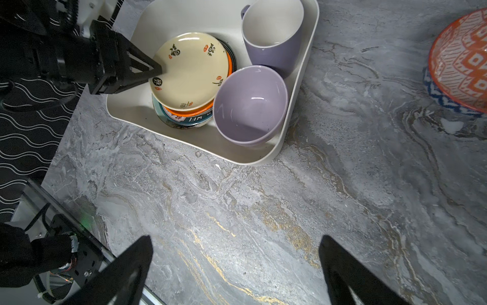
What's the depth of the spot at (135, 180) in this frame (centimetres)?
I'd say 37.9 centimetres.
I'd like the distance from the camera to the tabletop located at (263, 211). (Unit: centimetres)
The camera is 27.5 centimetres from the tabletop located at (263, 211).
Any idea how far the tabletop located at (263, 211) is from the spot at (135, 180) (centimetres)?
Roughly 28.8 centimetres in a straight line.
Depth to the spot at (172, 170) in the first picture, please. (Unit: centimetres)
Roughly 35.1 centimetres from the viewpoint.
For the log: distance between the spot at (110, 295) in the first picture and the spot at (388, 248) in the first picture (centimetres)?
That's roughly 29.2 centimetres.
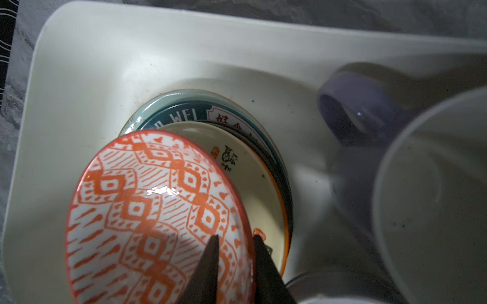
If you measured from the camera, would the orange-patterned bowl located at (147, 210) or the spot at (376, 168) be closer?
The spot at (376, 168) is closer to the camera.
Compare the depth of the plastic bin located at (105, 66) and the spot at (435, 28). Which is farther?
The plastic bin located at (105, 66) is more distant.
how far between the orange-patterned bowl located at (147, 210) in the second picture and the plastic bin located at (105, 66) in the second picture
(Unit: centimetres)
Looks like 16.3 centimetres.
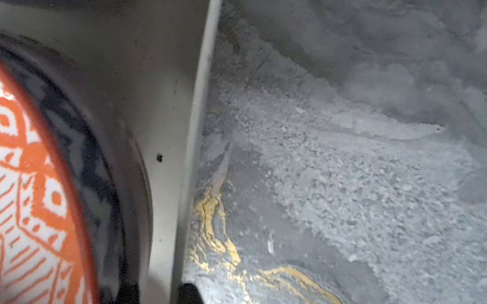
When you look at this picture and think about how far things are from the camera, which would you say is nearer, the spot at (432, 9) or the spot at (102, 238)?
It looks like the spot at (102, 238) is nearer.
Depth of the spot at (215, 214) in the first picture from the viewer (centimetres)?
Around 30.1 centimetres.
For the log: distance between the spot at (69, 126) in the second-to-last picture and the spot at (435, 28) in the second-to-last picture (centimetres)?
It comes to 33.7 centimetres.
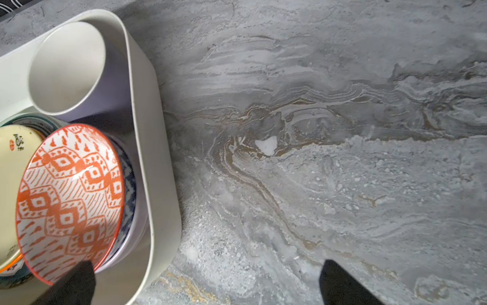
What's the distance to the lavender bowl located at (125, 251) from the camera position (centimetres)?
18.7 centimetres.
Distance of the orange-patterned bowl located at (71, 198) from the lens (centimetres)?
Looks like 20.8 centimetres.
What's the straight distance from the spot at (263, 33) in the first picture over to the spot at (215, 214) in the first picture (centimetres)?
About 30.4 centimetres, straight-line.
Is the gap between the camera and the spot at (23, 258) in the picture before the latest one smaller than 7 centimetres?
No
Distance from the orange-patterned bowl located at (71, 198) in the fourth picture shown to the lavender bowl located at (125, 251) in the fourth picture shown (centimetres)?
roughly 8.2 centimetres
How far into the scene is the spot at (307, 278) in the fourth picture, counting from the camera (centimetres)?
21.6 centimetres.
